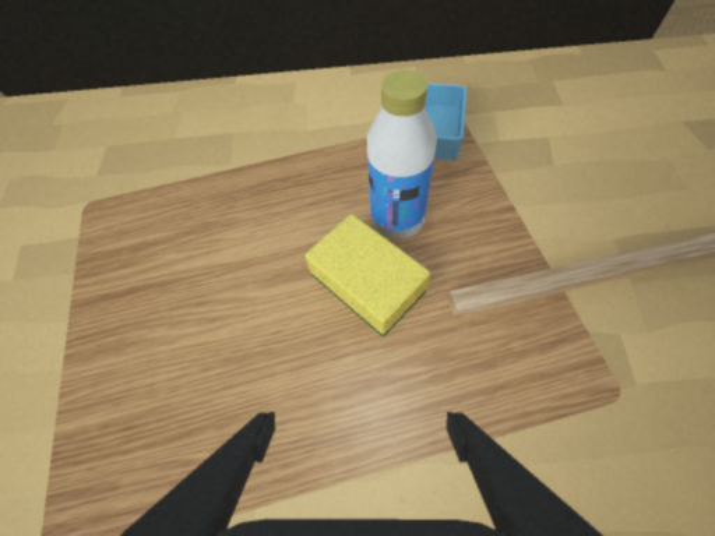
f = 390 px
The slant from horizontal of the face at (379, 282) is 0°.
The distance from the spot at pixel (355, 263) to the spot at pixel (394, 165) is 0.083 metres.
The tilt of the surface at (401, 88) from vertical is 90°.
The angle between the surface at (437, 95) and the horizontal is 90°.
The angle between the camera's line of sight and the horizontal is 61°.
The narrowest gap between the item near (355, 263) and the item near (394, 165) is 0.017 metres.
